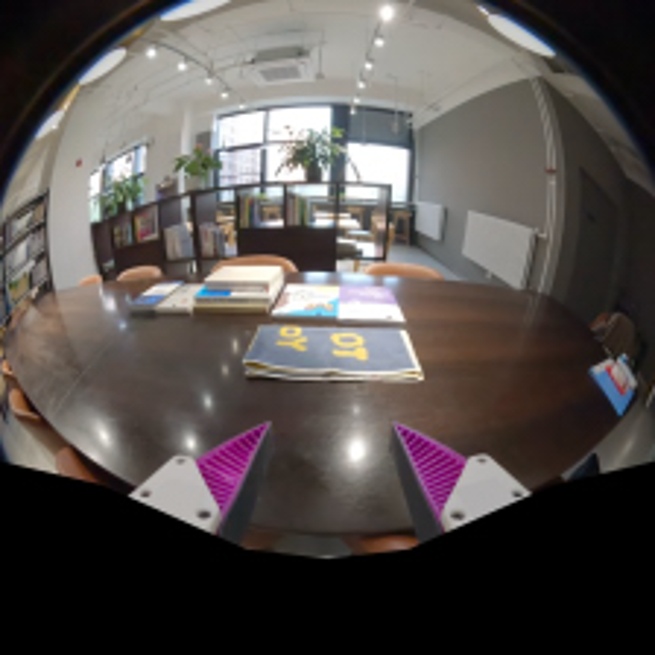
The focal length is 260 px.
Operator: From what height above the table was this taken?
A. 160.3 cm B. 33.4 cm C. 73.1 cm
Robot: B. 33.4 cm
